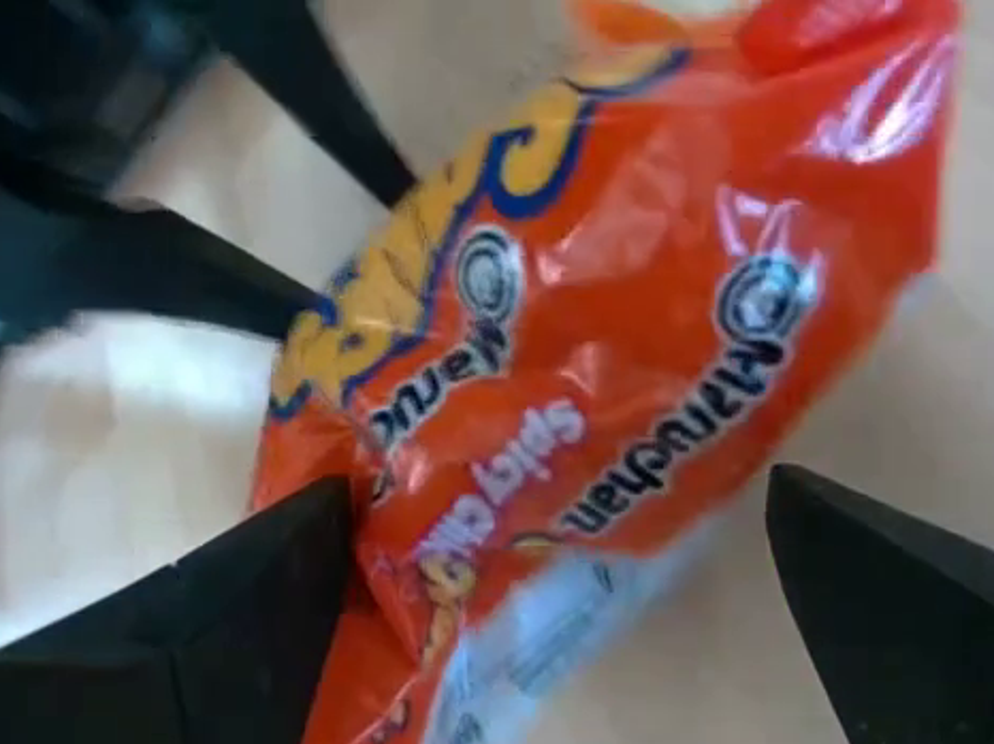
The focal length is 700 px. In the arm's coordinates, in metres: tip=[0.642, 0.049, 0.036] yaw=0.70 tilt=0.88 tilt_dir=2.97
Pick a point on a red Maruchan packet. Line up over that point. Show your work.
Red Maruchan packet: pixel (574, 340)
Spot straight below the gripper: (560, 503)
Offset right in the picture: about 0.016 m
Offset up in the picture: about 0.018 m
Picture right, in the arm's axes = (cos(yaw), sin(yaw)) = (cos(0.70), sin(0.70)) = (0.765, 0.644)
Picture up, in the arm's axes = (-sin(yaw), cos(yaw)) = (-0.644, 0.765)
Move = offset right * picture right + offset up * picture up = 0.016 * (0.765, 0.644) + 0.018 * (-0.644, 0.765) = (0.001, 0.024) m
New position = tip + move = (0.642, 0.049) + (0.001, 0.024) = (0.643, 0.073) m
Length of the move = sqrt(0.001^2 + 0.024^2) = 0.024 m
Lined up before the move (within 0.02 m)? 0.024 >= 0.02, so no
